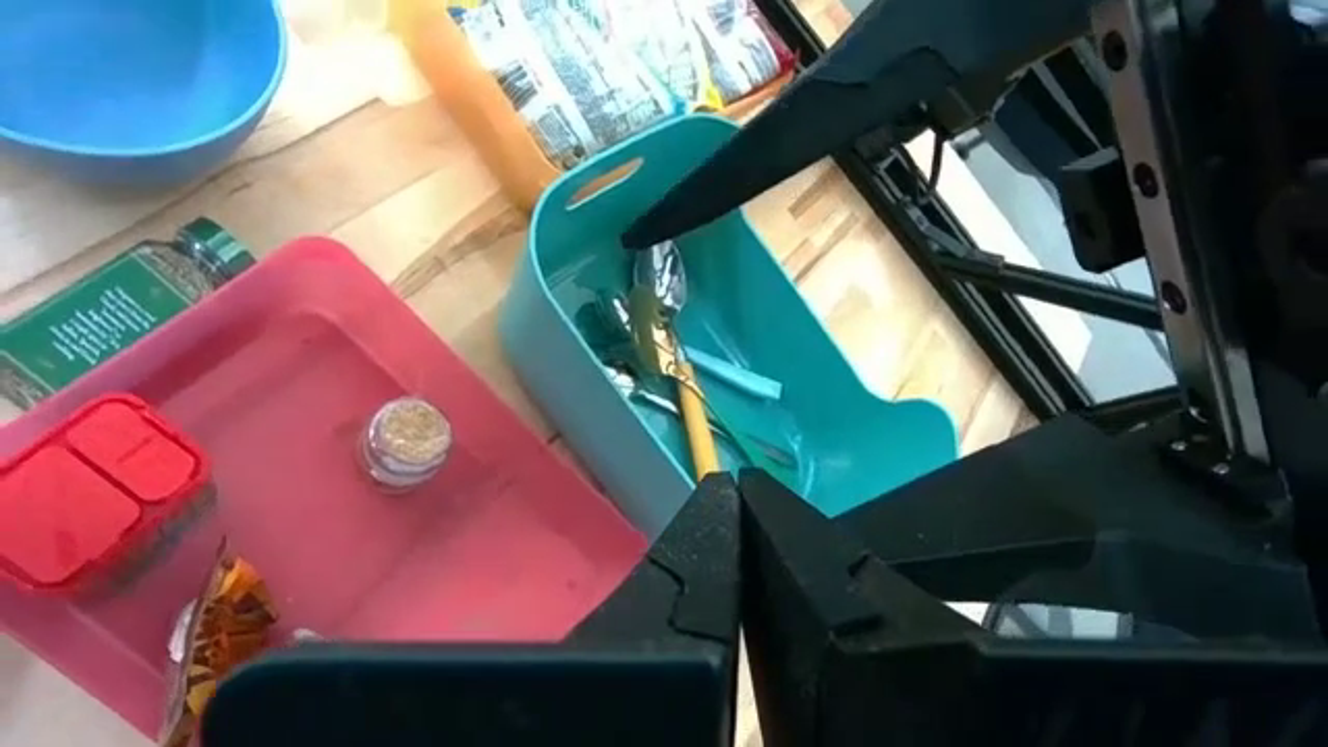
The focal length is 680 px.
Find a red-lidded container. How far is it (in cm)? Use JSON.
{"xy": [104, 486], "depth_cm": 23.4}
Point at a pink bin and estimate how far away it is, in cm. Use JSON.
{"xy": [482, 559], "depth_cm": 37.2}
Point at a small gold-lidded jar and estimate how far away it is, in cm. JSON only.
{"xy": [407, 434], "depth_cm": 31.5}
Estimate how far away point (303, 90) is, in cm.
39.4
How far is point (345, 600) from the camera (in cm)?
33.3
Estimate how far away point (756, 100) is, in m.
0.517
